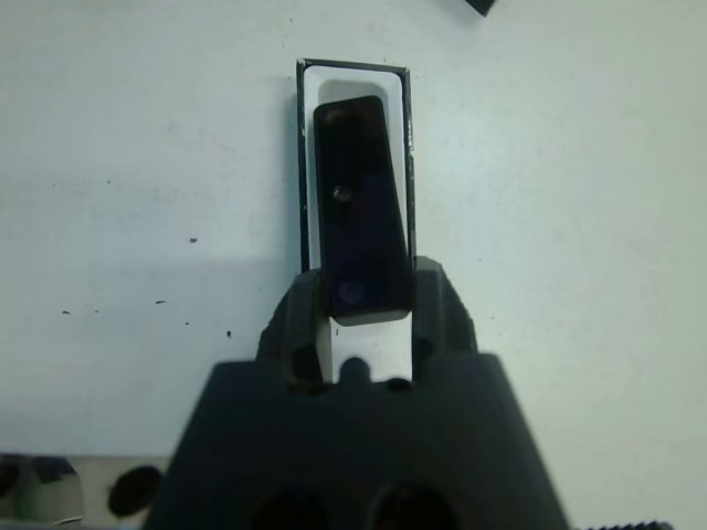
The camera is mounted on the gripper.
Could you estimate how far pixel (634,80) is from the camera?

198 mm

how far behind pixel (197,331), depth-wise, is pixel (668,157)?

58 mm

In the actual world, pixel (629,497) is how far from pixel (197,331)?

252 mm

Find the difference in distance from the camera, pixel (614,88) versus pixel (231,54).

45 mm

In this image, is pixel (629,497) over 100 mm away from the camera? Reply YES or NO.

YES

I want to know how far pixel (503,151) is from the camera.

176 mm

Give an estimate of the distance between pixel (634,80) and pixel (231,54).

234 mm

